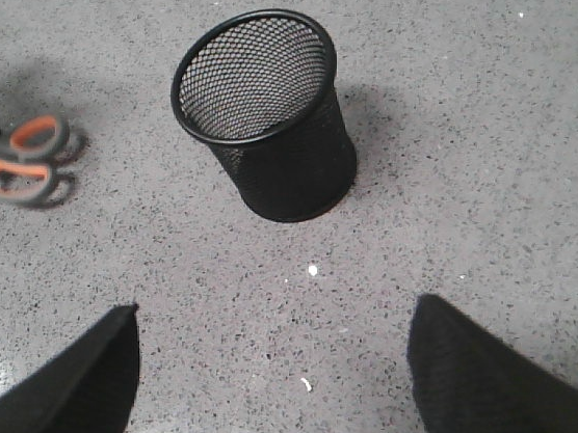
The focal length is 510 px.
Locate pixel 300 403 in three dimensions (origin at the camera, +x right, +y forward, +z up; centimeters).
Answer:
(0.6, 27.3, -9.8)

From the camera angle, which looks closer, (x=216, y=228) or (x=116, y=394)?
(x=116, y=394)

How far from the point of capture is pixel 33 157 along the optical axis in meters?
0.391

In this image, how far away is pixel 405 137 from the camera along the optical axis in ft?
1.088

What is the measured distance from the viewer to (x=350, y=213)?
1.040ft

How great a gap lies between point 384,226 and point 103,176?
0.707 feet

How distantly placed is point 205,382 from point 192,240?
92mm

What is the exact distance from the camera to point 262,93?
323 millimetres

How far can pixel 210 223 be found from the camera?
340mm

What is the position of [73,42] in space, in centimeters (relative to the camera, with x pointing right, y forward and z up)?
(-20.2, 47.0, 16.4)

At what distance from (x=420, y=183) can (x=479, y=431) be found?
24.2 cm

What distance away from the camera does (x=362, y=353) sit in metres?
0.278

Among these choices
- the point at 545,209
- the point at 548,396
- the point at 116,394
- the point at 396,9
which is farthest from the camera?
the point at 396,9

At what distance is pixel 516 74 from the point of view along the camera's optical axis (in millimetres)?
331

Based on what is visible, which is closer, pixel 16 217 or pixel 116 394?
pixel 116 394

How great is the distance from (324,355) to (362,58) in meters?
0.214

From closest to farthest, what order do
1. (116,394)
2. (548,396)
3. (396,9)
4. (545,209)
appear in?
(548,396)
(116,394)
(545,209)
(396,9)

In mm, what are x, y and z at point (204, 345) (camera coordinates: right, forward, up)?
(-50, 302, -76)

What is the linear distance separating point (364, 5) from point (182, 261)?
9.47 inches

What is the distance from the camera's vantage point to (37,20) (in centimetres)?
50.1

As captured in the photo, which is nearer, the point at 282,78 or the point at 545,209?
the point at 545,209

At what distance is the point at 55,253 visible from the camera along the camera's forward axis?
1.188 ft
